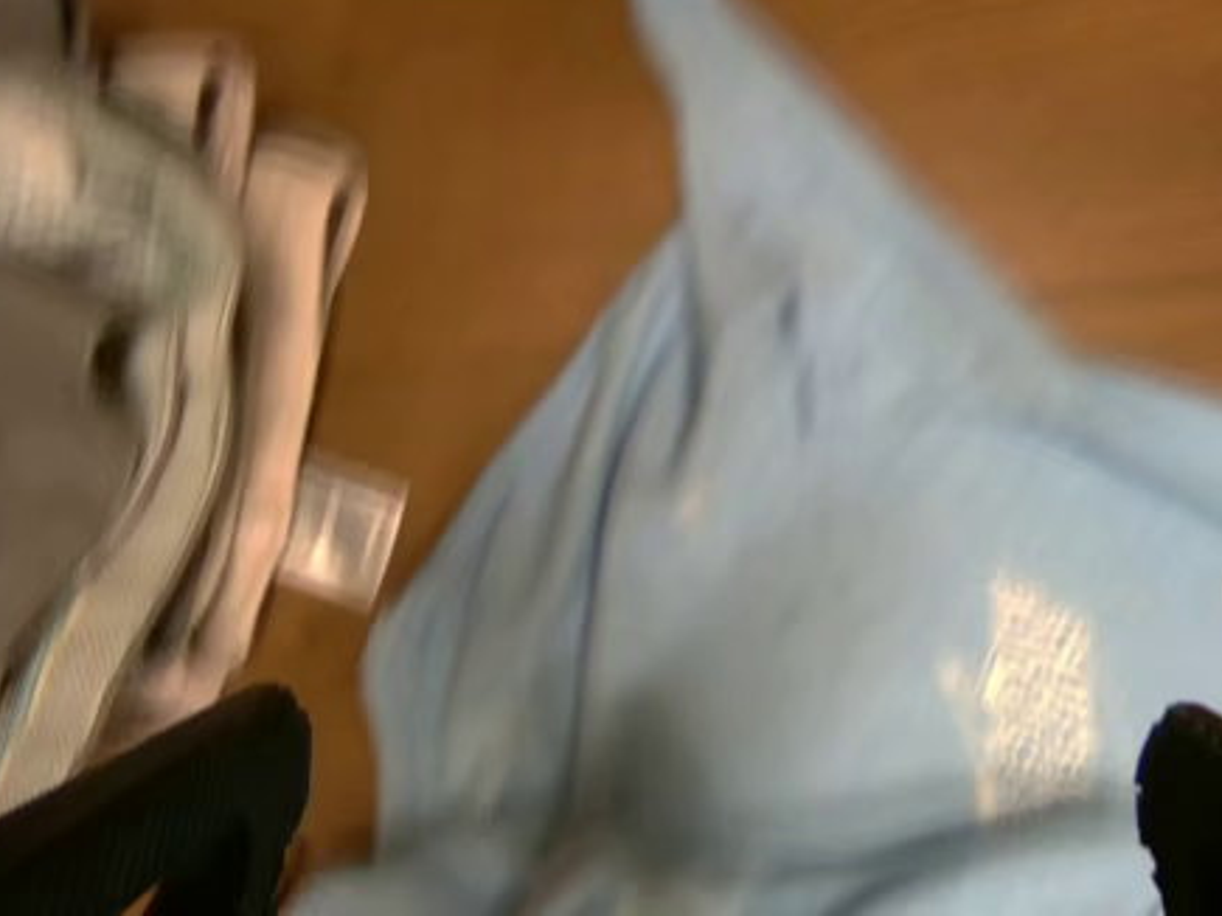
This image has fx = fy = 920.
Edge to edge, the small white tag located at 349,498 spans 3 cm.
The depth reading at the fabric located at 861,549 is 32 cm.
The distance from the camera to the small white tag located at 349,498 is 32 cm.
